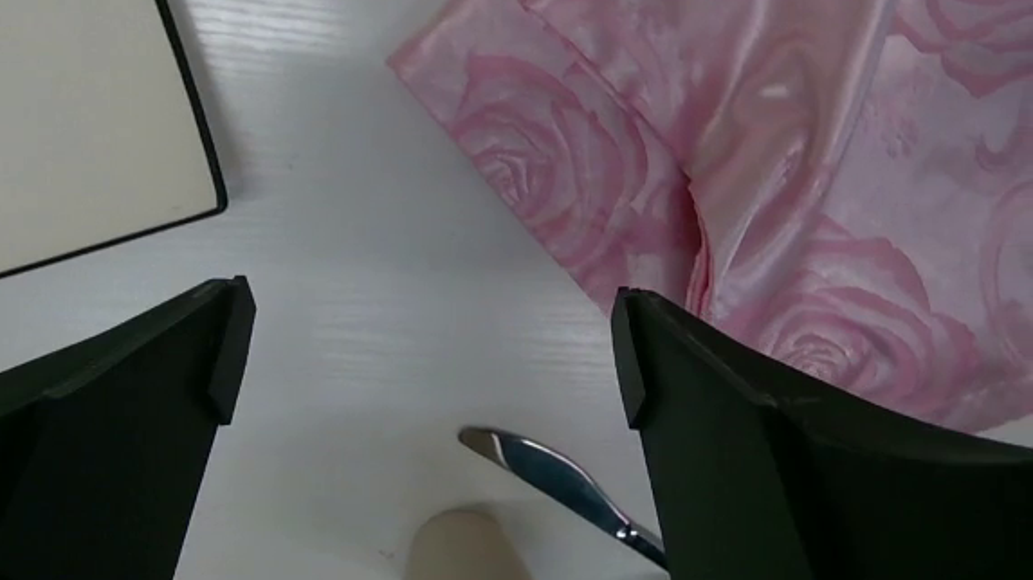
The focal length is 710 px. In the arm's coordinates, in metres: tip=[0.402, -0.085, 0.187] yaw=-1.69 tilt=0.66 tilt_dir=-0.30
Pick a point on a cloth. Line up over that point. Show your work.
Cloth: pixel (781, 89)
Going straight down, the gripper lands at: (390, 171)
Error right in the image ≈ 0.167 m
Error up in the image ≈ 0.037 m
Image right, in the arm's axes = (cos(yaw), sin(yaw)) = (cos(-1.69), sin(-1.69)) = (-0.119, -0.993)
Image up, in the arm's axes = (-sin(yaw), cos(yaw)) = (0.993, -0.119)
Move = error right * image right + error up * image up = 0.167 * (-0.119, -0.993) + 0.037 * (0.993, -0.119) = (0.017, -0.170) m
Target = tip + move = (0.402, -0.085) + (0.017, -0.170) = (0.419, -0.255) m
Distance to move = sqrt(0.017^2 + (-0.170)^2) = 0.171 m
Lined up to begin with (within 0.02 m)? 0.171 >= 0.02, so no
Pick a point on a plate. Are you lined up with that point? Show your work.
Plate: pixel (6, 53)
Going straight down, the gripper lands at: (390, 171)
Error right in the image ≈ -0.153 m
Error up in the image ≈ 0.050 m
Image right, in the arm's axes = (cos(yaw), sin(yaw)) = (cos(-1.69), sin(-1.69)) = (-0.119, -0.993)
Image up, in the arm's axes = (-sin(yaw), cos(yaw)) = (0.993, -0.119)
Move = error right * image right + error up * image up = -0.153 * (-0.119, -0.993) + 0.050 * (0.993, -0.119) = (0.068, 0.146) m
Target = tip + move = (0.402, -0.085) + (0.068, 0.146) = (0.470, 0.061) m
Distance to move = sqrt(0.068^2 + 0.146^2) = 0.161 m
Lined up (within 0.02 m)? 0.161 >= 0.02, so no
